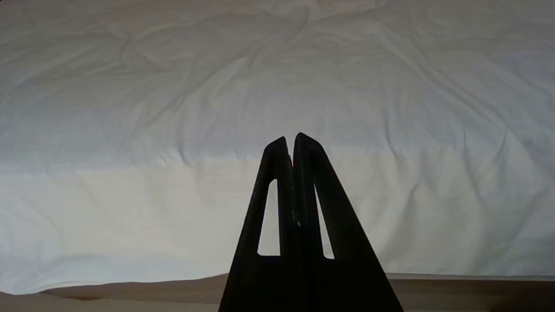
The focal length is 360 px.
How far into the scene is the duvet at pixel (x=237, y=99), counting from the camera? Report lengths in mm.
423mm from the camera.
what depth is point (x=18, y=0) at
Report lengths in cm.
Close to 83.4cm.
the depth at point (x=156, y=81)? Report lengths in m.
Its depth is about 0.467m.
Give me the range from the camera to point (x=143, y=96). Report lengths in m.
Around 0.446m.
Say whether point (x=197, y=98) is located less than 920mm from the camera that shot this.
Yes
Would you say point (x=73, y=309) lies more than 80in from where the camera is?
No
